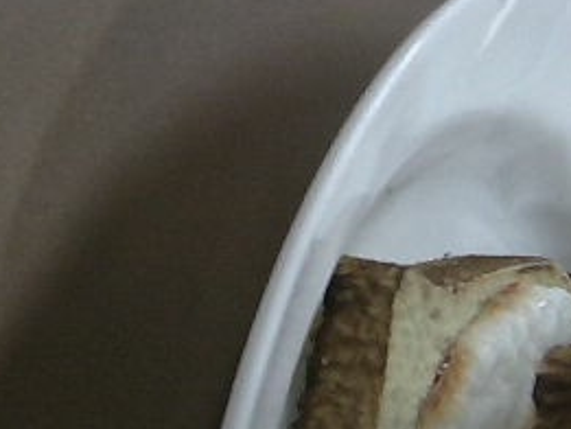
- Find the real distance, not the image one, between the plate at pixel (x=563, y=138) and point (x=187, y=414). Answer in cm. Answer in a sentence.
- As the crow flies, the plate at pixel (x=563, y=138) to point (x=187, y=414) is 12.1 cm.
- Point (x=556, y=64) vs point (x=82, y=217): is the first one nearer the camera?
- No.
- Work out how far point (x=121, y=112) is from point (x=82, y=217). Answer in cm. Answer in a sentence.
- The vector from point (x=121, y=112) to point (x=82, y=217) has a length of 1.9 cm.
- Please tell me the depth of the plate at pixel (x=563, y=138) as seen from the camera. Answer in cm. Answer in a sentence.
- The camera is separated from the plate at pixel (x=563, y=138) by 25.4 cm.
- Say the depth of point (x=276, y=195). Answer in cm. Answer in a sentence.
- Point (x=276, y=195) sits 20.4 cm from the camera.
- How far is point (x=329, y=38) from me, looking through this camera? Answer in cm. Answer in a sentence.
- The depth of point (x=329, y=38) is 21.3 cm.
- how far is point (x=548, y=169) from point (x=556, y=64) in real life
Answer in cm. Answer in a sentence.
- The distance separating point (x=556, y=64) and point (x=548, y=169) is roughly 3.5 cm.
